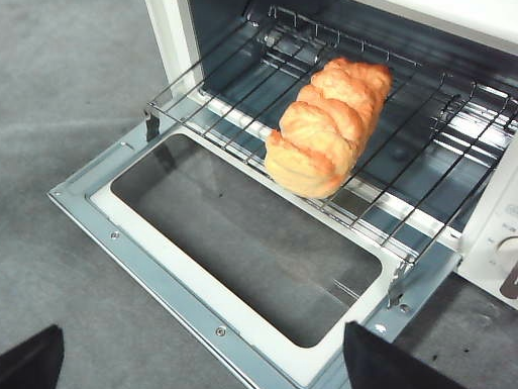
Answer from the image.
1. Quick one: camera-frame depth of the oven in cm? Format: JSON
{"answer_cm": 37.9}
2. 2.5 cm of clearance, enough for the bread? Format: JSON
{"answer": false}
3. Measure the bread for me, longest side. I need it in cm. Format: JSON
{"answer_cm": 10.2}
